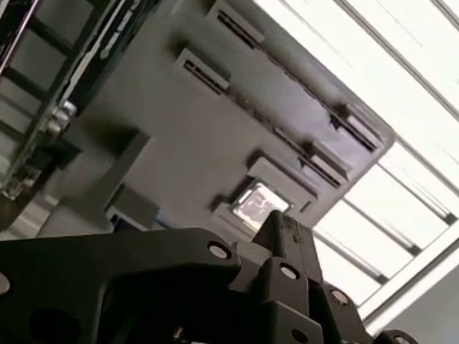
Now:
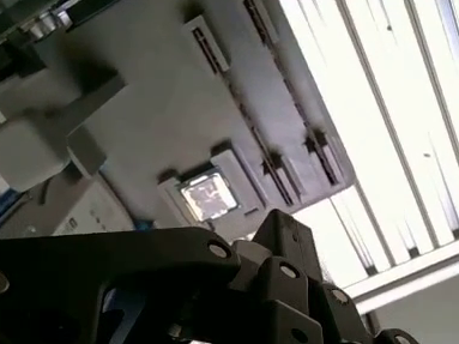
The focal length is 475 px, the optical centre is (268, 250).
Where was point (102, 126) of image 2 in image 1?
[144, 180]
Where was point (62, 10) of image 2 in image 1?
[65, 100]
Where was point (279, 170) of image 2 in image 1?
[314, 158]
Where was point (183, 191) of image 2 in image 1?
[236, 211]
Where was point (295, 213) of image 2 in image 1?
[350, 191]
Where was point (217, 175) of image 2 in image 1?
[260, 185]
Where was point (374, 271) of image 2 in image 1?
[453, 218]
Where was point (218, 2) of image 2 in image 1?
[198, 28]
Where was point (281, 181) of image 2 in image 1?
[320, 168]
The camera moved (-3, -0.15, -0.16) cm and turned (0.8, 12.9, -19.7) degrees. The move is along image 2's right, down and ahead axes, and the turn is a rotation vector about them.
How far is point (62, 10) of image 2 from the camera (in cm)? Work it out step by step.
In image 1: (65, 100)
Lens distortion: small
Without the rotation = (65, 100) rotated by (-0.8, -12.9, 19.7) degrees = (0, 4)
Parallax in x = 0 - 62 = -62 px
Pixels from centre = 0 - 268 = -268 px
Depth = (focal length * move right - pixels from centre * move ahead) / parallax = (475 * (-3) - (-268) * (-0.16)) / (-62) = (-1425 - 42.88) / (-62) = -1467.88 / (-62) = 23.7 cm
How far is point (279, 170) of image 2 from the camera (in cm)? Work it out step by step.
In image 1: (314, 158)
Lens distortion: small
Without the rotation = (314, 158) rotated by (-0.8, -12.9, 19.7) degrees = (236, 168)
Parallax in x = 236 - 279 = -43 px
Pixels from centre = 236 - 268 = -32 px
Depth = (focal length * move right - pixels from centre * move ahead) / parallax = (475 * (-3) - (-32) * (-0.16)) / (-43) = (-1425 - 5.12) / (-43) = -1430.12 / (-43) = 33.3 cm
